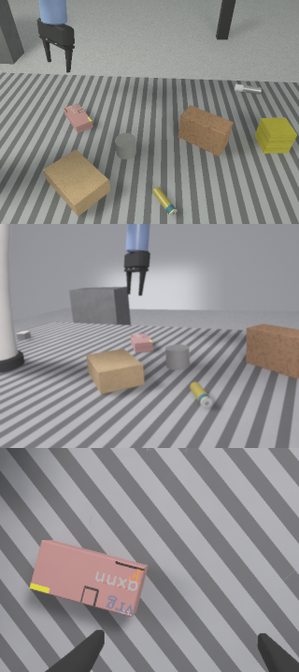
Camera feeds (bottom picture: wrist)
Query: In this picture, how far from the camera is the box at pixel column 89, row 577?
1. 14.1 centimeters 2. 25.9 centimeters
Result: 2
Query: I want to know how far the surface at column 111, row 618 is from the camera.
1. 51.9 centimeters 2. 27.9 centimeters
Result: 2
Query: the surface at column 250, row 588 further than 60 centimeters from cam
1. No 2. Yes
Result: 1
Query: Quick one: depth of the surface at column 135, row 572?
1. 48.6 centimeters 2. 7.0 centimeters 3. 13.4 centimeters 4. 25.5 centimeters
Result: 4
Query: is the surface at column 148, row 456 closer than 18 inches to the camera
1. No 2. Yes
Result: 2
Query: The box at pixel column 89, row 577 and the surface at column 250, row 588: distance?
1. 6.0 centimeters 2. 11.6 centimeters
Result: 2
